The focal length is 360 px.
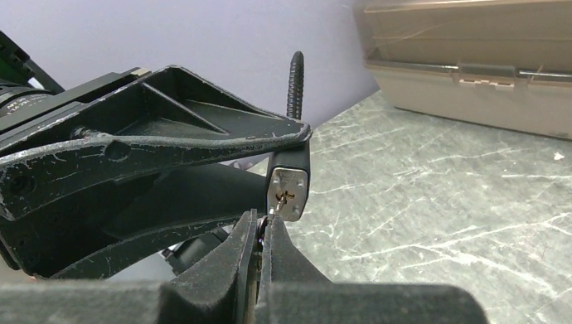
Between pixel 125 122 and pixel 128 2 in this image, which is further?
pixel 128 2

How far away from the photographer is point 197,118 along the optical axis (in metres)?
0.161

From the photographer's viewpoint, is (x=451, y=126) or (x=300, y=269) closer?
(x=300, y=269)

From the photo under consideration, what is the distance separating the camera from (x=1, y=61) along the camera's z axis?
0.220 m

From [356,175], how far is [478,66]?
244 millimetres

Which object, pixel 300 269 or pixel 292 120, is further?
pixel 292 120

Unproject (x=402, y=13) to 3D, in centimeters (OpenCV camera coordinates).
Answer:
(16.1, -20.6, 50.8)

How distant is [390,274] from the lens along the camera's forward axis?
18.68 inches

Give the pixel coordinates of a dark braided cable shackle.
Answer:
(297,82)

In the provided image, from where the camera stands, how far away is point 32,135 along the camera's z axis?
12.6cm

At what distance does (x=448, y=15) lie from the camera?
46.1 centimetres

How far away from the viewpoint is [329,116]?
789 millimetres

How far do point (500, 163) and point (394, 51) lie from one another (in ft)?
0.751

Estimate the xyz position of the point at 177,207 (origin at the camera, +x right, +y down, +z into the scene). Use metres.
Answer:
(-0.054, 0.023, 0.176)

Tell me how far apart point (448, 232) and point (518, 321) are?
0.129 metres

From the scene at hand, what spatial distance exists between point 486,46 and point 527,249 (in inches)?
9.87

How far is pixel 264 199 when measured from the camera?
0.168 meters

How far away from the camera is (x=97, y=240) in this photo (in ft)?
0.521
